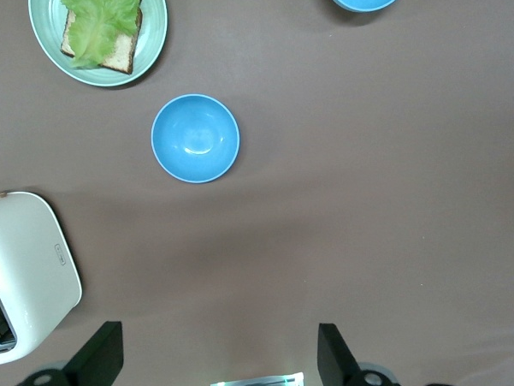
Q: Need to move the gripper away from the blue bowl at (195, 137) — which way sideways should it go?
A: Right.
Q: Spatially speaking, is the toaster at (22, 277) on the right-hand side of the gripper? Write 1 for yes and 0 for no.
A: 0
Q: Starting at the blue bowl at (195, 137) in the picture, would you move down or up to reach the toaster?
A: Down.
Q: Determine whether a 40 cm forward translation of the gripper moves the fingertips beyond the point level with the toaster. Write 1 for yes and 0 for no.
A: 1
